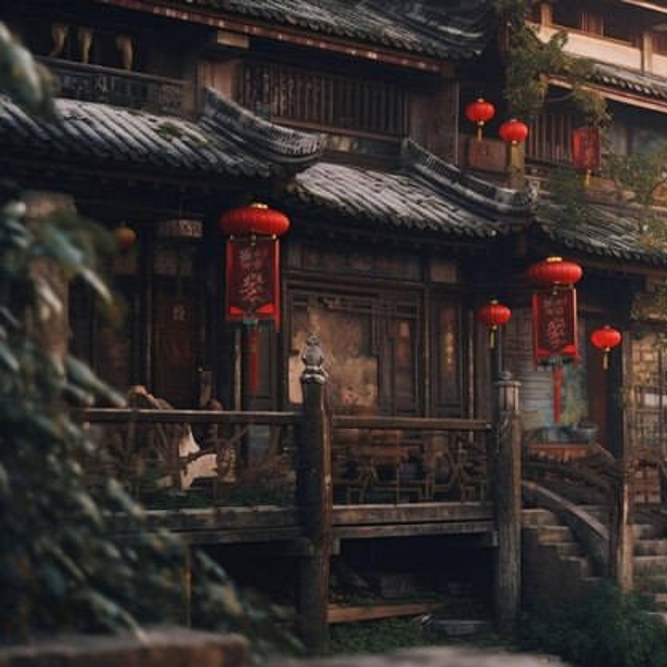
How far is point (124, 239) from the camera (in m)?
15.469
